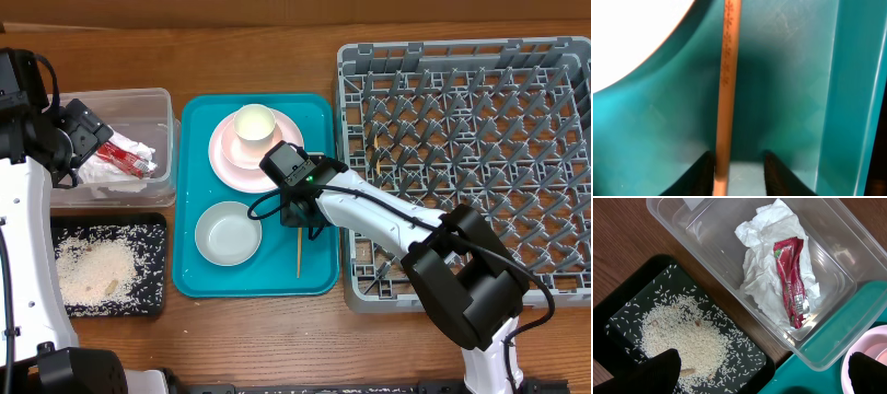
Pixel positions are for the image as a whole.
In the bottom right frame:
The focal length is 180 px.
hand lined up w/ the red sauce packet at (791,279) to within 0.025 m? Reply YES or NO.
NO
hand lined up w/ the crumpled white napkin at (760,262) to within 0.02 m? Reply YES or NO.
YES
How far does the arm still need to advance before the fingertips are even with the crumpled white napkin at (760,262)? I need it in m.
About 0.202 m.
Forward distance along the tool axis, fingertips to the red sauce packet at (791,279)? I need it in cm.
It's 18.3 cm.
